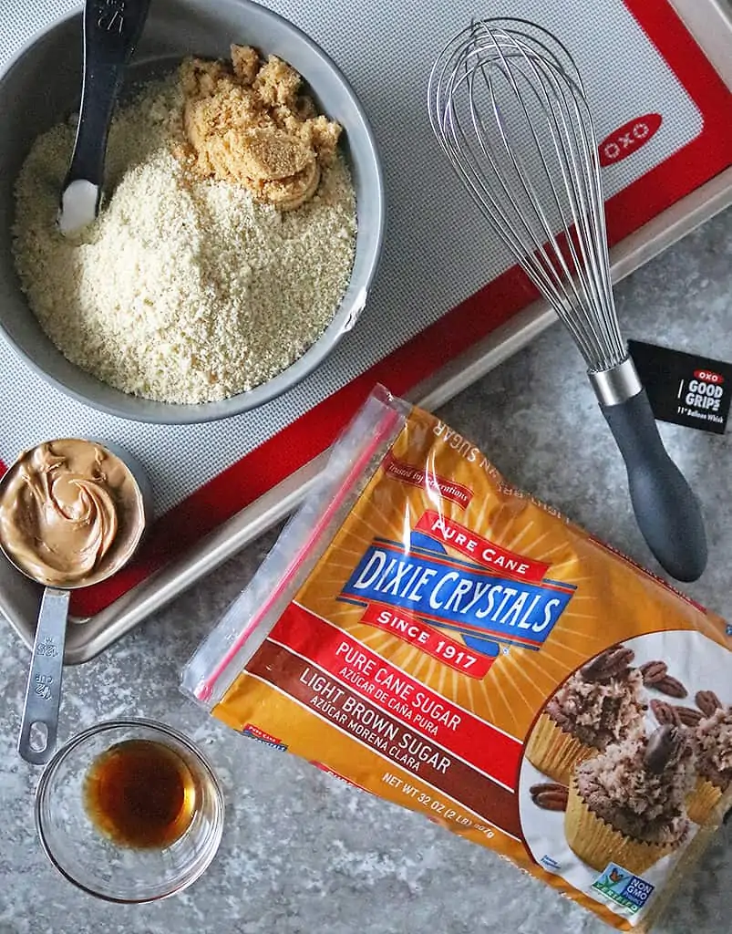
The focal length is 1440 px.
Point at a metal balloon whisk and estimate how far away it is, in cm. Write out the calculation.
Location: (559, 234)
Edges: (474, 25), (694, 575)
Size in the image = sqrt((694 - 474)^2 + (575 - 25)^2) = 592 px
Actual size: about 28.0 cm
Depth = focal length * actual size / size in the image = 1440 * 28.0 / 592 = 68.1 cm
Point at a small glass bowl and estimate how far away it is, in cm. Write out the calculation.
Location: (101, 850)
Edges: (39, 781), (209, 861)
Size in the image = sqrt((209 - 39)^2 + (861 - 781)^2) = 188 px
Actual size: about 9.2 cm
Depth = focal length * actual size / size in the image = 1440 * 9.2 / 188 = 70.5 cm
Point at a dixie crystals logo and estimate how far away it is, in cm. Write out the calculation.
Location: (460, 586)
Edges: (359, 561), (563, 610)
Size in the image = sqrt((563 - 359)^2 + (610 - 561)^2) = 210 px
Actual size: about 9.7 cm
Depth = focal length * actual size / size in the image = 1440 * 9.7 / 210 = 66.5 cm
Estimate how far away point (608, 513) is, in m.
0.717
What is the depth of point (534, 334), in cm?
68.8
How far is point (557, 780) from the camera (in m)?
0.671
